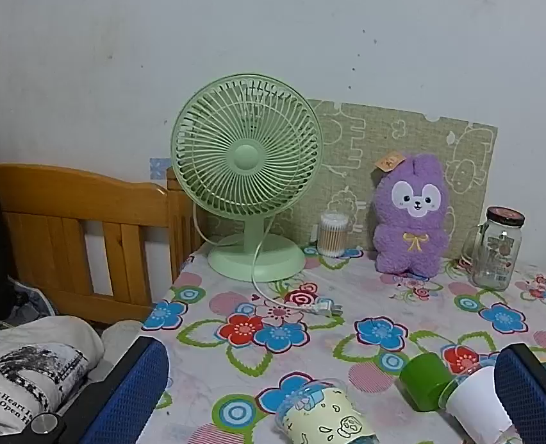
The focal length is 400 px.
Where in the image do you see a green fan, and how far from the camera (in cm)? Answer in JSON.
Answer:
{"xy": [248, 178], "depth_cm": 54.9}

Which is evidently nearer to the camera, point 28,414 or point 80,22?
point 28,414

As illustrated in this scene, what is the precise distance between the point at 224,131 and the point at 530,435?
51.0cm

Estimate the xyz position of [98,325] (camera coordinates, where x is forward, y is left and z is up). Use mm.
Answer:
(904, 447, -255)

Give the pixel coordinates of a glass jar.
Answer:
(498, 247)

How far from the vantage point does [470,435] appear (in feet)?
1.023

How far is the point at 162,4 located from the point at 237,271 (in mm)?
536

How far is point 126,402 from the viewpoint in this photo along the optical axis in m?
0.087

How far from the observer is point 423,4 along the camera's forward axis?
0.618 metres

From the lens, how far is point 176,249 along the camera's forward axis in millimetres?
791

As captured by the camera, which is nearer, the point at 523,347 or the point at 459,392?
the point at 523,347

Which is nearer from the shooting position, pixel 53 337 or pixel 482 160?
pixel 53 337

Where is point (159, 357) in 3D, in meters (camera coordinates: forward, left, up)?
(0.109, 0.034, -0.040)

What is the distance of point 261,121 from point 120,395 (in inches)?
18.90

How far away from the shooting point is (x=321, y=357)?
18.33 inches

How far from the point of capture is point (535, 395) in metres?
0.074

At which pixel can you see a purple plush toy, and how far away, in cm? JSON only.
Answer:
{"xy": [411, 216], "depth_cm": 65.6}

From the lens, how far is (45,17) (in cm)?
70.5

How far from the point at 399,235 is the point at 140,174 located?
531 mm

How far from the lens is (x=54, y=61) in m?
0.736
